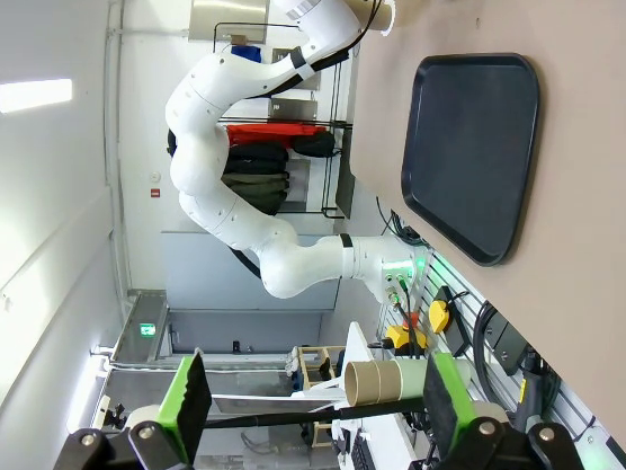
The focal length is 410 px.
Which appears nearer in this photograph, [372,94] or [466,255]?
[466,255]

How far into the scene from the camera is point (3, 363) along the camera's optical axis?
203.3cm

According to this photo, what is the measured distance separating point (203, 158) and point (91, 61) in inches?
132.34

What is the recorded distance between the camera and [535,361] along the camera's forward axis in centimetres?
52.5

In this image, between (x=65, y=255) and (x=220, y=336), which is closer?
(x=65, y=255)

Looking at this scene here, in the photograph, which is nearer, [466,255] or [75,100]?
[466,255]

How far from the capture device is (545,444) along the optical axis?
8.2cm

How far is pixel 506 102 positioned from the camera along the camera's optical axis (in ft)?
1.446

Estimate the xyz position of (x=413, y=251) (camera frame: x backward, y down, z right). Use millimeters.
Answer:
(-994, 41, 251)

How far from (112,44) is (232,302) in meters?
3.441

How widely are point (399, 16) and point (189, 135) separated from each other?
0.504m

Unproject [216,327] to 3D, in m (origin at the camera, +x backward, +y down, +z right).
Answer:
(-5.370, 1.260, -1.319)

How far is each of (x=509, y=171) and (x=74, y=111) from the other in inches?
142.62

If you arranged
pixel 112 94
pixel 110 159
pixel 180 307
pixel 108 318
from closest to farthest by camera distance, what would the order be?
pixel 112 94
pixel 110 159
pixel 108 318
pixel 180 307

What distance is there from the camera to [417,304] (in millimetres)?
979

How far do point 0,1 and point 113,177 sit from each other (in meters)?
2.560

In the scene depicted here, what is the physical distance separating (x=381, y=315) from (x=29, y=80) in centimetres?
277.8

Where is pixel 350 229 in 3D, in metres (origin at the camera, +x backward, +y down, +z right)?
(-4.291, -0.061, 0.399)

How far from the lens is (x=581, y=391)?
0.308 metres

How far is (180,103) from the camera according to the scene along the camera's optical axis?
2.507 feet

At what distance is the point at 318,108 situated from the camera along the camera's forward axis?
4.257 meters

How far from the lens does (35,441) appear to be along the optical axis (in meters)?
2.374

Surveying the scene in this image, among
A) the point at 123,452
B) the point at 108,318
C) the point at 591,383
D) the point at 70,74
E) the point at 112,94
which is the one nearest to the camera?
the point at 123,452
